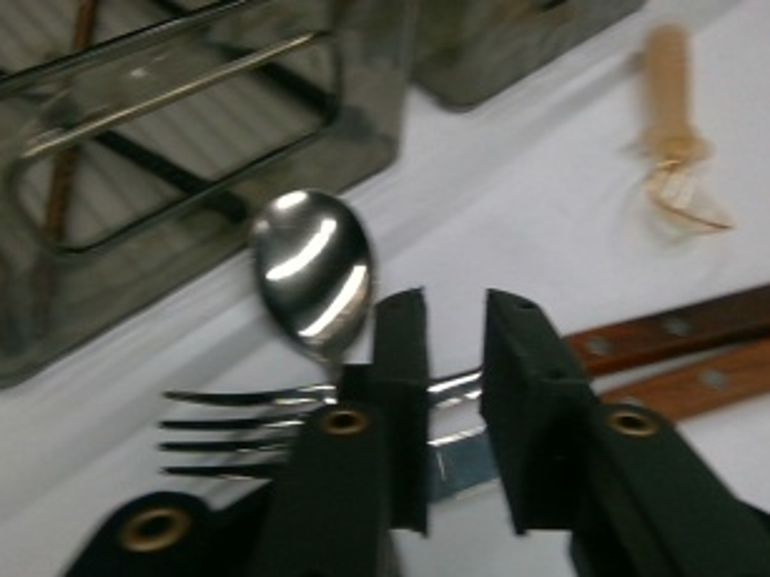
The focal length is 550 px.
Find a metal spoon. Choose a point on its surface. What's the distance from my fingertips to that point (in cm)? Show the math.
Where the fingertips would meet: at (452, 336), depth ≈ 11.4 cm
Metal spoon: at (307, 234), depth ≈ 16.0 cm
Forward = object depth - fingertip depth = 16.0 - 11.4 = 4.6 cm
Right of the fingertips ≈ -3.9 cm
Down from the fingertips ≈ -2.7 cm
Straight-line distance = √(forward² + right² + down²) = √(4.6² + (-3.9)² + (-2.7)²) = 6.6 cm
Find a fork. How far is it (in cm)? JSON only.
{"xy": [766, 309], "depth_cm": 16.7}
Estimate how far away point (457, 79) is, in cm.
20.8
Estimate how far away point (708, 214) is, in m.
0.201
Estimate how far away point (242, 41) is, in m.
0.121
